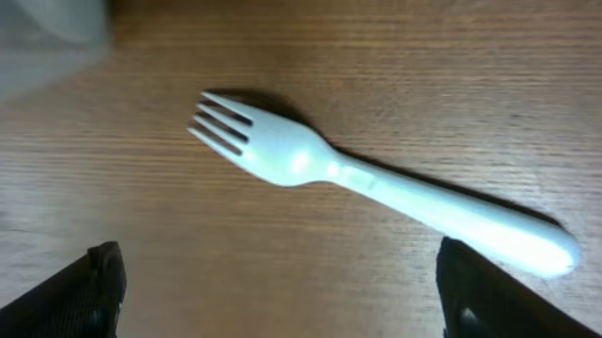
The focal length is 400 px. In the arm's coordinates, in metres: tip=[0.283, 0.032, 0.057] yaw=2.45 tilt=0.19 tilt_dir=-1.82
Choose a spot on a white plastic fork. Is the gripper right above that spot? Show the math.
White plastic fork: pixel (286, 155)
Spot straight below the gripper: (283, 170)
Gap right in the image ≈ 0.002 m
Gap up in the image ≈ 0.005 m
Image right, in the arm's axes = (cos(yaw), sin(yaw)) = (cos(2.45), sin(2.45)) = (-0.770, 0.638)
Image up, in the arm's axes = (-sin(yaw), cos(yaw)) = (-0.638, -0.770)
Move = gap right × image right + gap up × image up = 0.002 × (-0.770, 0.638) + 0.005 × (-0.638, -0.770) = (-0.005, -0.003) m
Target = tip + move = (0.283, 0.032) + (-0.005, -0.003) = (0.278, 0.029) m
Distance to move = √((-0.005)² + (-0.003)²) = 0.006 m
Lined up (within 0.02 m)? 0.006 < 0.02, so yes
